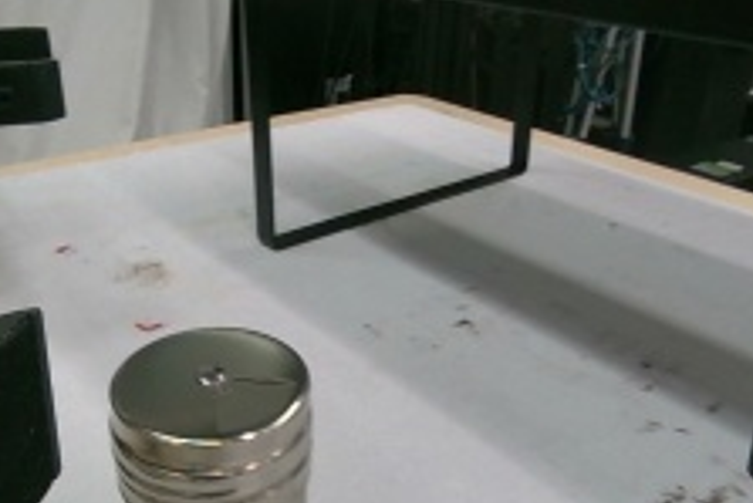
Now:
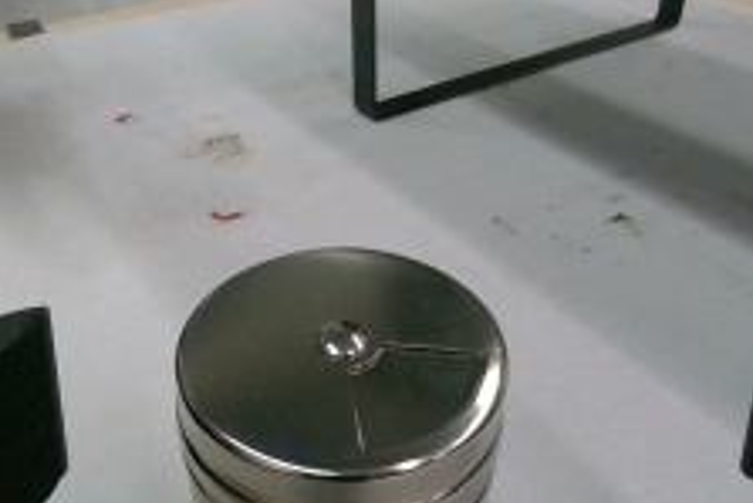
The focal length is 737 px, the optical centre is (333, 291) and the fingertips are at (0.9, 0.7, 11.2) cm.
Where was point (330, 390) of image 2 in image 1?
[203, 402]
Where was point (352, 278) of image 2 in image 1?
[221, 343]
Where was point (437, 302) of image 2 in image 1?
[273, 354]
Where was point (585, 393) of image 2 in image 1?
[424, 450]
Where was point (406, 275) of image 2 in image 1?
[256, 340]
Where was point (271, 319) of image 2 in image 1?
[170, 366]
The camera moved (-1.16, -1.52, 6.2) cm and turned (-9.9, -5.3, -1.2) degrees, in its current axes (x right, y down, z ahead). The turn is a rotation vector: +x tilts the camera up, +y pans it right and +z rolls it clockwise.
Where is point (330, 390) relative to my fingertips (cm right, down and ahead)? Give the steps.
Same point in image 1: (203, 402)
Lens distortion: small
Without the rotation = (203, 402) rotated by (9.9, 5.3, 1.2) degrees = (273, 271)
Parallax in y = 271 - 390 = -119 px
Pixels from centre = 271 - 291 = -20 px
Depth = (focal length * move down - pixels from centre * move ahead) / parallax = (737 * (-1.52) - (-20) * 6.2) / (-119) = (-1120.24 - (-124)) / (-119) = -996.24 / (-119) = 8.4 cm
Right of the camera = (x - centre x) * depth / focal length = (330 - 333) * 8.4 / 737 = 0.0 cm
Down from the camera = (y - centre y) * depth / focal length = (390 - 291) * 8.4 / 737 = 1.1 cm
Offset = (right, down, depth) - fingertips = (0.0, 1.1, 8.4) - (0.9, 0.7, 11.2) = (-0.9, 0.4, -2.8) cm
Between the fingers? maybe
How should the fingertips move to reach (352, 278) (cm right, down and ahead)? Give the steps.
Same point in image 1: (221, 343)
Lens distortion: small
Without the rotation = (221, 343) rotated by (9.9, 5.3, 1.2) degrees = (290, 214)
Parallax in y = 214 - 278 = -64 px
Pixels from centre = 214 - 291 = -77 px
Depth = (focal length * move down - pixels from centre * move ahead) / parallax = (737 * (-1.52) - (-77) * 6.2) / (-64) = (-1120.24 - (-477.4)) / (-64) = -642.84 / (-64) = 10.0 cm
Right of the camera = (x - centre x) * depth / focal length = (352 - 333) * 10.0 / 737 = 0.3 cm
Down from the camera = (y - centre y) * depth / focal length = (278 - 291) * 10.0 / 737 = -0.2 cm
Offset = (right, down, depth) - fingertips = (0.3, -0.2, 10.0) - (0.9, 0.7, 11.2) = (-0.6, -0.9, -1.2) cm
Between the fingers? maybe
